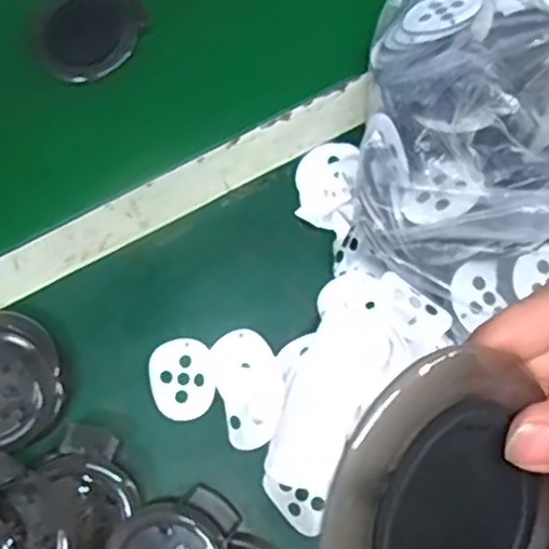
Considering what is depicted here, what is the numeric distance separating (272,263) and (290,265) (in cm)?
1.4

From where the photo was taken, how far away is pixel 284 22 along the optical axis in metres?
0.88

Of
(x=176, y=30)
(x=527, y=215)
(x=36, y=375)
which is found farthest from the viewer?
(x=176, y=30)

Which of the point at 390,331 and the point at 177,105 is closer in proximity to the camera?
the point at 390,331

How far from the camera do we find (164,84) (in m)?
0.90

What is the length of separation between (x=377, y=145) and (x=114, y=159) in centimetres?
46.9

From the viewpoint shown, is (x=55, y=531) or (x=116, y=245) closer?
(x=55, y=531)

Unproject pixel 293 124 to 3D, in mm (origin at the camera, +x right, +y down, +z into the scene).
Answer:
(16, -126, 616)

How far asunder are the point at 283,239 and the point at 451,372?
416mm

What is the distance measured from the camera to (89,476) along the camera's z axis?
0.52 meters

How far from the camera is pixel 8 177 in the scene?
86.1cm

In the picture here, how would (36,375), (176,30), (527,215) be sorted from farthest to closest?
(176,30) → (36,375) → (527,215)

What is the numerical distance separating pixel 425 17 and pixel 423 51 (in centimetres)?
4.5

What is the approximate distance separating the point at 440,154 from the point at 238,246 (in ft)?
0.57

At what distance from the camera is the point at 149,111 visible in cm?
90.7

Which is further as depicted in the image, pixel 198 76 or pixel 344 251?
pixel 198 76

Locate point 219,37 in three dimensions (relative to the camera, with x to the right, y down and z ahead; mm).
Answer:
(-66, -286, 883)

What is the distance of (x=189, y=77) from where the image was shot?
899 millimetres

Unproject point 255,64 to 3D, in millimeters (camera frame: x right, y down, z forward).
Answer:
(-24, -261, 907)

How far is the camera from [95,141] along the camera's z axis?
905mm

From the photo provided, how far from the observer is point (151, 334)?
57.3 cm

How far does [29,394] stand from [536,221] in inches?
14.99

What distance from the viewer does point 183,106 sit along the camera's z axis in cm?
91.5
